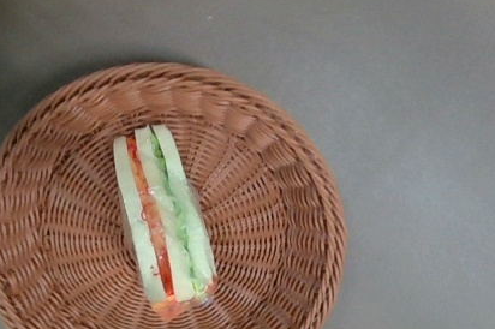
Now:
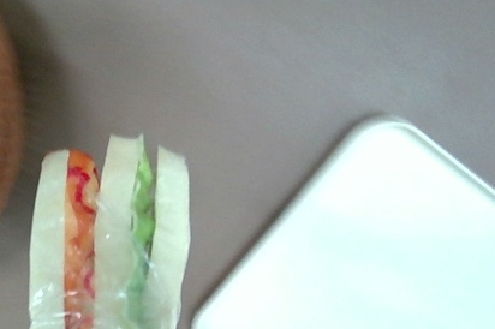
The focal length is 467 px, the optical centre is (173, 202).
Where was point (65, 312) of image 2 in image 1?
moved
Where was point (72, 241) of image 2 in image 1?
moved
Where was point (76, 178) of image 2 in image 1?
moved
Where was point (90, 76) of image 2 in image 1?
[365, 249]
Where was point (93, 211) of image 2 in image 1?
moved
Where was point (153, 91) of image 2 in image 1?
[414, 269]
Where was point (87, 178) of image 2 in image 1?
moved
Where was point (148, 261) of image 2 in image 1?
moved
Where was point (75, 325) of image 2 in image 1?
moved
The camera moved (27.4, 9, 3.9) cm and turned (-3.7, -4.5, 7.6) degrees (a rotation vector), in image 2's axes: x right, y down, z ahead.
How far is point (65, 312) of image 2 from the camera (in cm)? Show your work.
In image 1: it moved, so can't triangulate
Depth ≈ 11.8 cm
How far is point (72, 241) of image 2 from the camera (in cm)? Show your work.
In image 1: it moved, so can't triangulate
Depth ≈ 12.5 cm
